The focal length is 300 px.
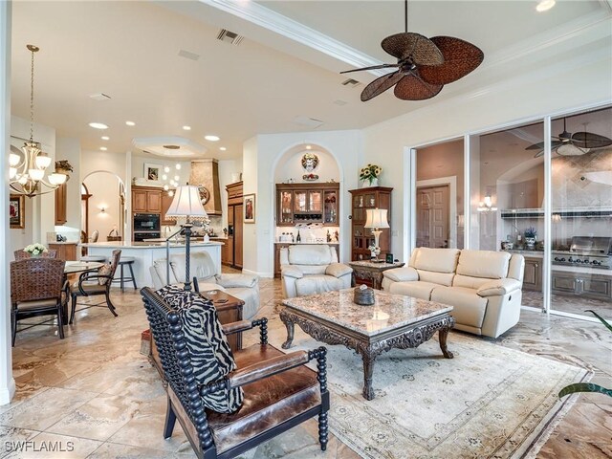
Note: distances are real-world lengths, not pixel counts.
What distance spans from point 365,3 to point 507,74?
2558 mm

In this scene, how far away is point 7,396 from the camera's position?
6.86 feet

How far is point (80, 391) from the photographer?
7.36 ft

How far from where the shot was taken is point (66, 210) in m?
7.43

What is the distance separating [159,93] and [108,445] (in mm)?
4789

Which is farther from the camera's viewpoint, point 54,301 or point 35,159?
point 35,159

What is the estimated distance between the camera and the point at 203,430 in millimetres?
1228

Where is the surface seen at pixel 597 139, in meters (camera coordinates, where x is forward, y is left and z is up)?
(4.14, -3.97, 1.23)

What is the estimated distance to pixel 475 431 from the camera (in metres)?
1.82

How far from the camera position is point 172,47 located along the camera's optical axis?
3.59 meters

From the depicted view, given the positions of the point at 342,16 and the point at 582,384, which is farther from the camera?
the point at 342,16

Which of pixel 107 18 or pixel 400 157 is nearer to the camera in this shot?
pixel 107 18

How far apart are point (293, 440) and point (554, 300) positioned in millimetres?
4490

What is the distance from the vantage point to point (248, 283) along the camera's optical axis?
4.00m

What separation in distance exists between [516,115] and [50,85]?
6.96 meters

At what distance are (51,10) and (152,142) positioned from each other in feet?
15.1

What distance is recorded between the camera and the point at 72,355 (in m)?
2.87

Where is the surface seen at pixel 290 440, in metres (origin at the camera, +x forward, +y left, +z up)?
(1.75, 0.09, -1.22)

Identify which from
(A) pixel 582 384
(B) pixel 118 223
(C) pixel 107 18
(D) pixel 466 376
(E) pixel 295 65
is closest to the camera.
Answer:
(A) pixel 582 384

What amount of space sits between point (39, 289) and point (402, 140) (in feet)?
19.6

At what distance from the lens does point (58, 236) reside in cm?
690

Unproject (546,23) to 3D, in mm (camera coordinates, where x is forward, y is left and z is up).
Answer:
(3293, -2612, 2238)

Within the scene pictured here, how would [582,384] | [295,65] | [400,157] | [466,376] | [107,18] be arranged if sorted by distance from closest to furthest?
1. [582,384]
2. [466,376]
3. [107,18]
4. [295,65]
5. [400,157]
